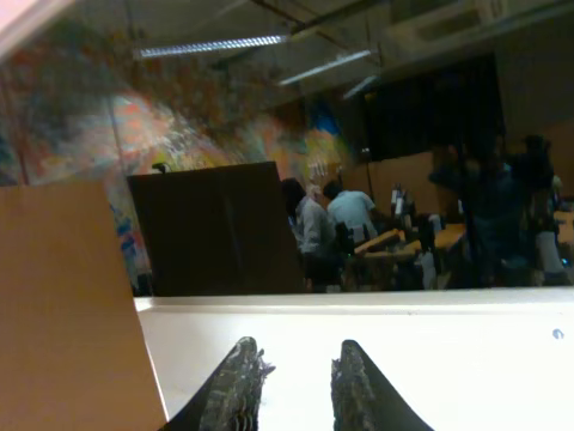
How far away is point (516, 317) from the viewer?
24.87 inches

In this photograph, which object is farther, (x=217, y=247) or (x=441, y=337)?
(x=217, y=247)

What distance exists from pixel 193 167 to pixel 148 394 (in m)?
2.317

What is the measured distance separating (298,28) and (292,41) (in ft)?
0.630

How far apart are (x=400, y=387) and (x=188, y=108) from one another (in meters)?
3.013

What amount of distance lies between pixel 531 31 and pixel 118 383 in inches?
157.86

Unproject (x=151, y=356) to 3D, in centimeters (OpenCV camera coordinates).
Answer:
(-40.8, 42.3, 118.2)

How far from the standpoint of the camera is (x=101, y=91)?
8.907ft

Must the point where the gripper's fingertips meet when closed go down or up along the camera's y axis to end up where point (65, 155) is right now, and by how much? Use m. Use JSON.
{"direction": "up", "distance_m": 0.412}

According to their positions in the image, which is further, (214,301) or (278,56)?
(278,56)

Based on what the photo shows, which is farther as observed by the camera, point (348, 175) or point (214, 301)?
point (348, 175)

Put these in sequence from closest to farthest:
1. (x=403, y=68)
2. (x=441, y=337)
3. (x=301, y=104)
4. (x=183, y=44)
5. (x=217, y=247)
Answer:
(x=441, y=337) < (x=217, y=247) < (x=183, y=44) < (x=403, y=68) < (x=301, y=104)

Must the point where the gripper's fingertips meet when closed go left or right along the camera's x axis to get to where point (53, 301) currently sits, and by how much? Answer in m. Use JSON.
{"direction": "left", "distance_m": 0.582}

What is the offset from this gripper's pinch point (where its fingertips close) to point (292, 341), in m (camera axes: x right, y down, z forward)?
(0.010, 0.255, 0.795)

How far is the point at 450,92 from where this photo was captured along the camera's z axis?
148.06 inches

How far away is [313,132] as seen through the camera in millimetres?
4586

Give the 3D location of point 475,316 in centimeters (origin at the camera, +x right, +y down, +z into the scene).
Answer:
(33.1, 17.7, 66.6)

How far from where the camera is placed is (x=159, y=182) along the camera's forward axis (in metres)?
1.255

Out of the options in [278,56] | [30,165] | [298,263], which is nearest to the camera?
[298,263]

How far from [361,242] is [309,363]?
6.542 feet

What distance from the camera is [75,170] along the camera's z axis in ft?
8.211

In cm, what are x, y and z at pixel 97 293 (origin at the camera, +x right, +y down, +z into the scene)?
(-51.3, 21.3, 106.9)

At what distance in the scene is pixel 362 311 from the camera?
0.781 meters

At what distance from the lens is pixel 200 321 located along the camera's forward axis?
1.039 m

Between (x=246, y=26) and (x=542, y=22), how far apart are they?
254.2cm

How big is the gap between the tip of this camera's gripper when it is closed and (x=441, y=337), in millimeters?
698

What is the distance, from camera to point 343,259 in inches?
102.27
